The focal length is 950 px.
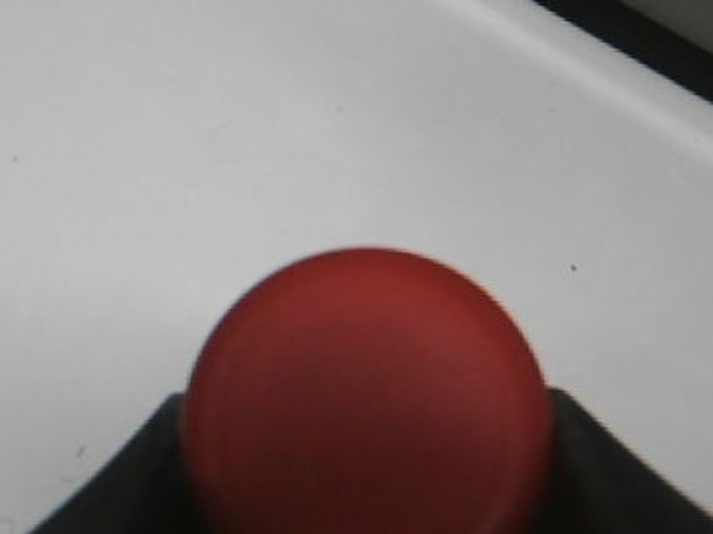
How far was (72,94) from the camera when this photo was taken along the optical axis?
0.28 meters

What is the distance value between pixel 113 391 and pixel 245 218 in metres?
0.06

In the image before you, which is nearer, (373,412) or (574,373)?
(373,412)

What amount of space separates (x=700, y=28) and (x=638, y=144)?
0.04m

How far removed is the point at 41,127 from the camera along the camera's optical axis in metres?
0.27

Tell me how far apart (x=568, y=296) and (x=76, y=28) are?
16.6 centimetres

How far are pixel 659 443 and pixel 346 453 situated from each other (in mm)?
205

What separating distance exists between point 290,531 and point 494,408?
0.03m

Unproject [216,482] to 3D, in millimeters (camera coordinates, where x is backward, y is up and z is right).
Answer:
(-100, -22, -14)

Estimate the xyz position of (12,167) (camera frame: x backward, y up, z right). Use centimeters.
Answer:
(-26.7, 2.8, -9.6)

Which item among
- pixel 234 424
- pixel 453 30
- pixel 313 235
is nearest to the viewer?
pixel 234 424

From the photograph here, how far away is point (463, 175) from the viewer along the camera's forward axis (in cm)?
29.1

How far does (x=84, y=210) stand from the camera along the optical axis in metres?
0.27

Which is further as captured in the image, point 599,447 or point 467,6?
point 467,6

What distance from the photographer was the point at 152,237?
269 mm

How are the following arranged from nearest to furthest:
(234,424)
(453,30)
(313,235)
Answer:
(234,424)
(313,235)
(453,30)

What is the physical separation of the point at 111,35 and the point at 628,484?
23.0 cm

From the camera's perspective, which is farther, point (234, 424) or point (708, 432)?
point (708, 432)

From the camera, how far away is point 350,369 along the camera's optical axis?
10.1cm

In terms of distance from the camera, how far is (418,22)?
30.0 centimetres

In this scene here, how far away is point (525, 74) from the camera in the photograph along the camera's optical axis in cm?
30.2

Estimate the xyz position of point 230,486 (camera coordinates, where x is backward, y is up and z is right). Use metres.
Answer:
(-0.099, -0.023, -0.013)

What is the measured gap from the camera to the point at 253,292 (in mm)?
107
